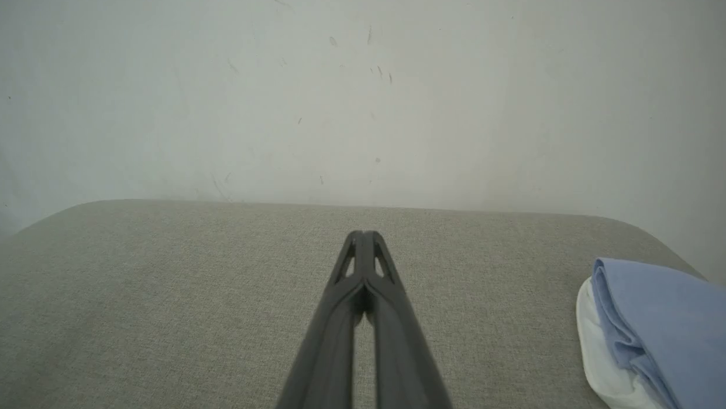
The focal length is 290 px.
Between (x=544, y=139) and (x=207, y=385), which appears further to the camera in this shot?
(x=544, y=139)

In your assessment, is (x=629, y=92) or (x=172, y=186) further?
(x=172, y=186)

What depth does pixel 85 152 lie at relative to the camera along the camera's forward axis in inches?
28.40

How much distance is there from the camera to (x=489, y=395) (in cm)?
20.7

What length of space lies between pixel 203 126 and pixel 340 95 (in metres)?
0.315

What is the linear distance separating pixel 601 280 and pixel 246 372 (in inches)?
12.96

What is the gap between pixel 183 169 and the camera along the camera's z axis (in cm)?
69.4

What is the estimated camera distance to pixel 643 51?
0.418 m

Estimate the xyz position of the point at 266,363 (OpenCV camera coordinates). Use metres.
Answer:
(-0.080, 0.132, 0.240)

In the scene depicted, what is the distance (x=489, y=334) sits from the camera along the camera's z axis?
249 millimetres

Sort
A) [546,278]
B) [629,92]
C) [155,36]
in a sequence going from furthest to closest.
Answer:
[155,36] > [629,92] > [546,278]

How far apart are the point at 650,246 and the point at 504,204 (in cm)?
25.0

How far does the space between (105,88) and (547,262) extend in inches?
35.09

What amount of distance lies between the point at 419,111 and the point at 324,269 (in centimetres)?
34.3

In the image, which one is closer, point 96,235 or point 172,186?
point 96,235

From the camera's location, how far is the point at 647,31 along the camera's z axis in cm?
40.4

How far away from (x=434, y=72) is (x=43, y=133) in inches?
38.56

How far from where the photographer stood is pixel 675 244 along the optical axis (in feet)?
1.839

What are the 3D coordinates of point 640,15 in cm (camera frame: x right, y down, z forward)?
(41.1, -28.0, 39.7)

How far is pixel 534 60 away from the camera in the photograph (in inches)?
17.82

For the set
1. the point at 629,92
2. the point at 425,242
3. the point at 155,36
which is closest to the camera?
the point at 425,242

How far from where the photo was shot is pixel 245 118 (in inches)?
23.39

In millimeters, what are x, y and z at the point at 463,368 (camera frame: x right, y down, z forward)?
(79, 129, 226)
